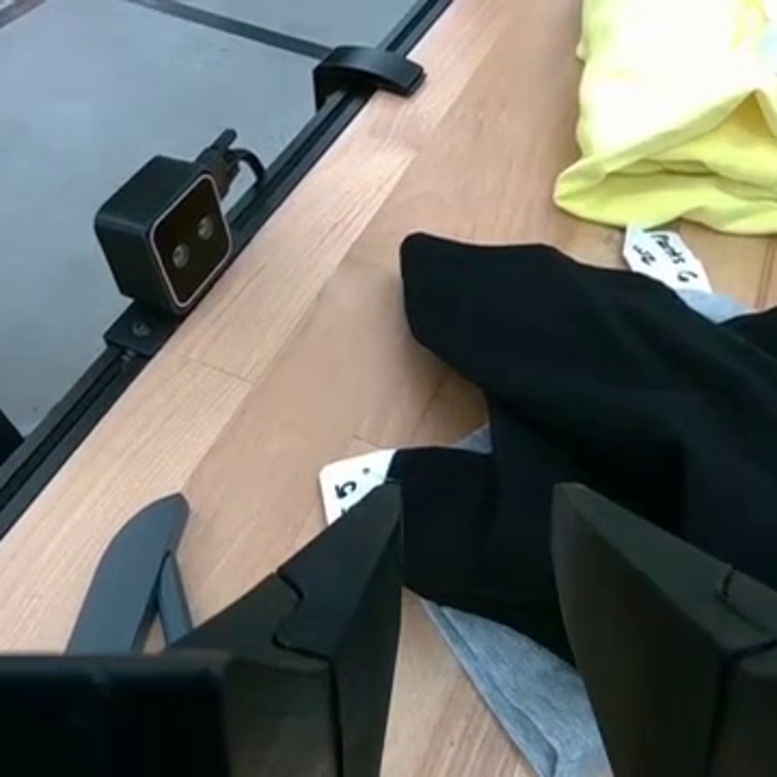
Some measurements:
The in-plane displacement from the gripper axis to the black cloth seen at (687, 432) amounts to 79 mm right and 34 mm down.
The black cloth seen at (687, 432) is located 138 mm from the end effector's fingertips.
